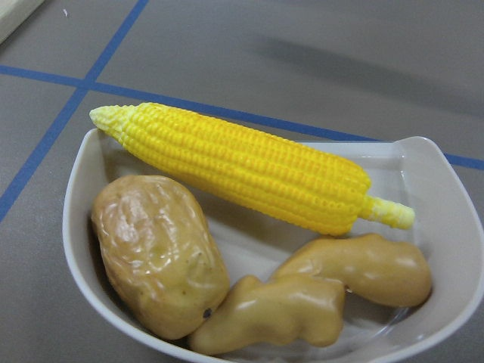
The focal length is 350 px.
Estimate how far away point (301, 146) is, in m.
0.206
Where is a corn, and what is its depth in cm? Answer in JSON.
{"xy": [313, 189], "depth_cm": 19.7}
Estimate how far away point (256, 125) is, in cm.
28.1
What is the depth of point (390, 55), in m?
0.347
